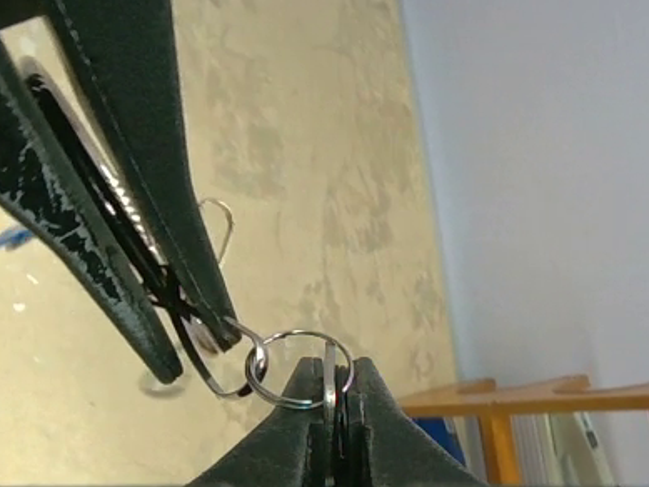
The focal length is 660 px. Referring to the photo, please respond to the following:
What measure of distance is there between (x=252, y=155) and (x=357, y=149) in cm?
14.4

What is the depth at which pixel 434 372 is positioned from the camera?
726 millimetres

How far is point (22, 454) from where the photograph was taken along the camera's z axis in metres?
0.430

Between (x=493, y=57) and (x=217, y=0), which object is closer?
(x=217, y=0)

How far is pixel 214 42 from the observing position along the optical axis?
618mm

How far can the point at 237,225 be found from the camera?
1.930 ft

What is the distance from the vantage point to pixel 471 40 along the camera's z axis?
78.6 cm

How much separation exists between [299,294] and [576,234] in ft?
0.996

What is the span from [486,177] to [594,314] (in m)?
0.202

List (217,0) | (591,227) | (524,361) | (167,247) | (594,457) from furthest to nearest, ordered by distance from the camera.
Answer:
(524,361) → (591,227) → (217,0) → (594,457) → (167,247)

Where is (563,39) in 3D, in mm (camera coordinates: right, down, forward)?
(254, -216, 705)

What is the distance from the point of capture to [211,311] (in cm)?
12.6

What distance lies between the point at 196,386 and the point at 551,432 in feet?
1.022

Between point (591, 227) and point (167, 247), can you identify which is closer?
point (167, 247)

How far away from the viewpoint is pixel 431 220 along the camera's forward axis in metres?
0.779

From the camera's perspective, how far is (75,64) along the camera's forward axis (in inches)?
3.65

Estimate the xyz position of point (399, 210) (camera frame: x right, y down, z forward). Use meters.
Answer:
(0.085, -0.036, 0.743)

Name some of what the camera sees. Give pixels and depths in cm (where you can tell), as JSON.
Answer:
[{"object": "keys", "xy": [331, 384], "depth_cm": 12.0}, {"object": "smaller silver ring", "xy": [296, 367]}]
